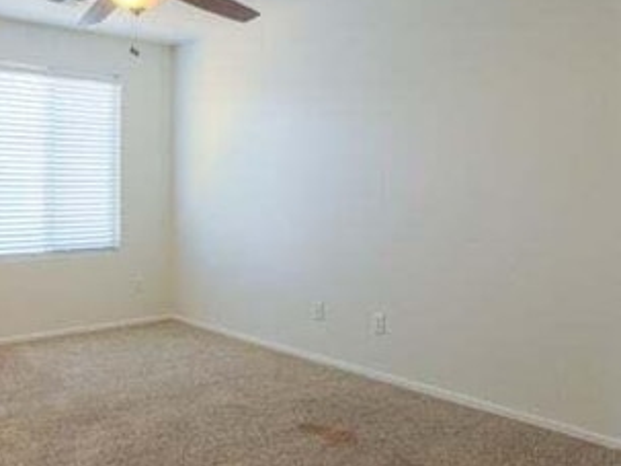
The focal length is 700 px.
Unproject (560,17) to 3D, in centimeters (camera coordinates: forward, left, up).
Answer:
(359, -123, 108)

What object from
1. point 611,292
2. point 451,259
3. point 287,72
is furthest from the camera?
point 287,72

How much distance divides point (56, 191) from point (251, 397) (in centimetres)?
249

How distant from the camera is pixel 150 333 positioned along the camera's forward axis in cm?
555

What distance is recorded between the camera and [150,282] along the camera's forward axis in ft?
19.8

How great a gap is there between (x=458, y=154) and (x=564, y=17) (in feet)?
2.95

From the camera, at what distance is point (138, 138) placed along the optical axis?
5.85 metres

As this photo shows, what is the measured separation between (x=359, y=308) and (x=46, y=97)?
2.91m

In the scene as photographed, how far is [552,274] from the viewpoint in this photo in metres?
3.71

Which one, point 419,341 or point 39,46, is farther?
point 39,46

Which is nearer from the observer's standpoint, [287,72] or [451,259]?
[451,259]

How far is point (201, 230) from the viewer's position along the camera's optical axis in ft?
19.1

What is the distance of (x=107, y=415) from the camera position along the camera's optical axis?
3.63 m

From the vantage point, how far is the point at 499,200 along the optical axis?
12.8 feet

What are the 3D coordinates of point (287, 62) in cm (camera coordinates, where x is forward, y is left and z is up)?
(500, 17, 124)

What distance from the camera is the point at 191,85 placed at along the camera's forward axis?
5.84m

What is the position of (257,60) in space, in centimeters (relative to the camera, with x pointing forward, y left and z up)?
(524, 42, 132)

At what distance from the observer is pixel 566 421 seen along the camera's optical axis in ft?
12.1

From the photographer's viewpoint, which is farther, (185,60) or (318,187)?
(185,60)

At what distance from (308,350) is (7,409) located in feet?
6.87

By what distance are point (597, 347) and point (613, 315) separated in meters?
0.19

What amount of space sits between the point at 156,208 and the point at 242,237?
3.39ft

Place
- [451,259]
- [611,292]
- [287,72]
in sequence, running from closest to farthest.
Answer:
1. [611,292]
2. [451,259]
3. [287,72]
